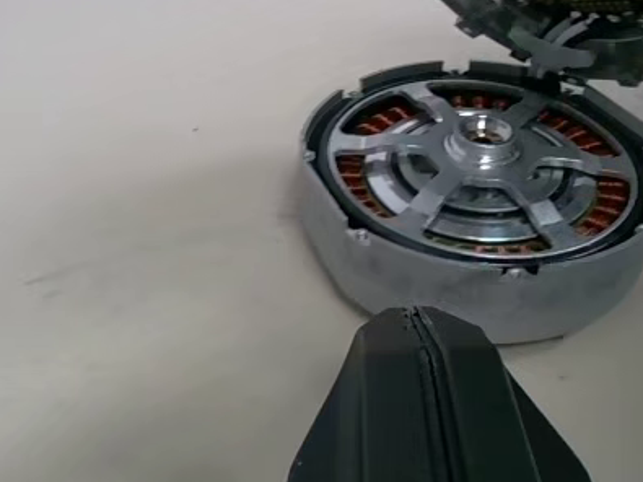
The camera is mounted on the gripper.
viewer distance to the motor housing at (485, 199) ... 5.5 inches
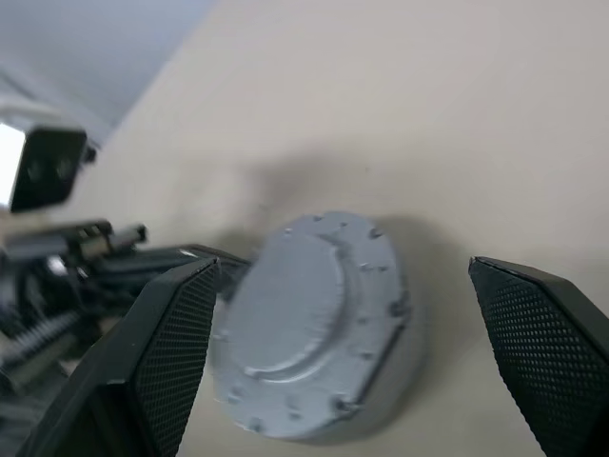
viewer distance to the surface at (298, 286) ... 5.3 inches
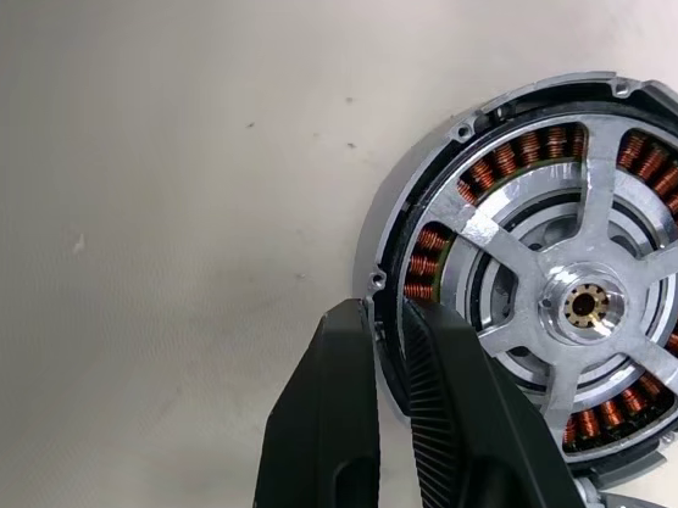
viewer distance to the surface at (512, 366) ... 4.8 inches
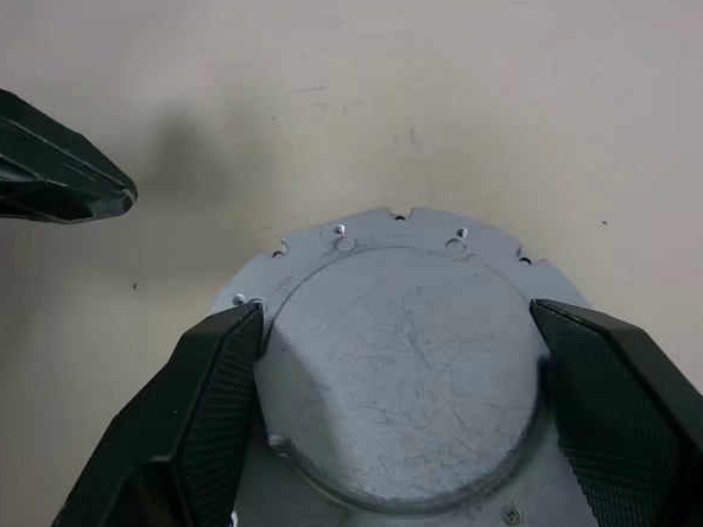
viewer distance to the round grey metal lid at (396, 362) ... 3.5 inches
